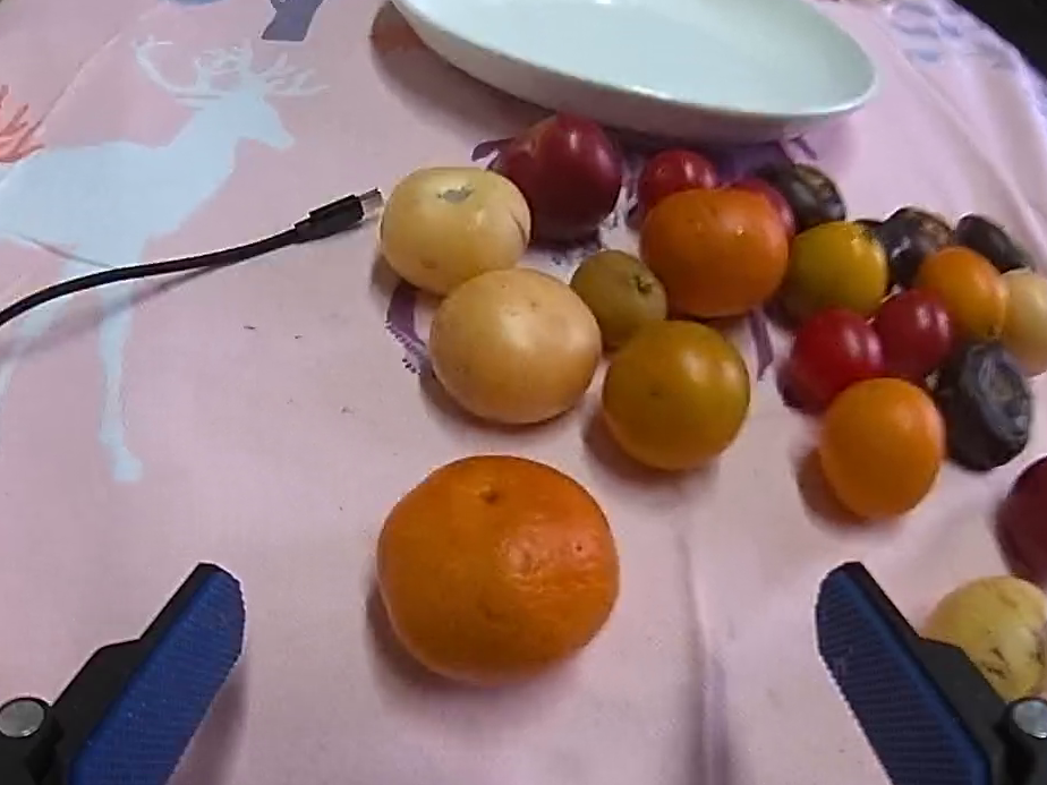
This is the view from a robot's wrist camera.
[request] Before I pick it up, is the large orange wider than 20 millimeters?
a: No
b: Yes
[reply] b: Yes
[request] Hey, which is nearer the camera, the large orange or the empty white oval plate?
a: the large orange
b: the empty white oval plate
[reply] a: the large orange
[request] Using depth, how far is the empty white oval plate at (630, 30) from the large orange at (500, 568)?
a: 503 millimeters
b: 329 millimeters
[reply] b: 329 millimeters
